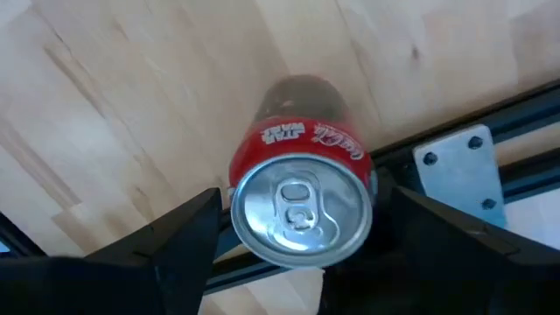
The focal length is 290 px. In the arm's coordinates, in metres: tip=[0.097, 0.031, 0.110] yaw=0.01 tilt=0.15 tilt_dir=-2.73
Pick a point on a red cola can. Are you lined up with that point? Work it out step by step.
Red cola can: pixel (301, 206)
Going straight down, the gripper lands at: (306, 205)
Offset right in the picture ~ -0.002 m
Offset up in the picture ~ 0.001 m
Picture right, in the arm's axes = (cos(yaw), sin(yaw)) = (cos(0.01), sin(0.01)) = (1.000, 0.010)
Picture up, in the arm's axes = (-sin(yaw), cos(yaw)) = (-0.010, 1.000)
Move = offset right * picture right + offset up * picture up = -0.002 * (1.000, 0.010) + 0.001 * (-0.010, 1.000) = (-0.002, 0.001) m
Target = tip + move = (0.097, 0.031) + (-0.002, 0.001) = (0.095, 0.032) m
Length of the move = sqrt((-0.002)**2 + 0.001**2) = 0.002 m
Lined up (within 0.02 m)? 0.002 < 0.02, so yes
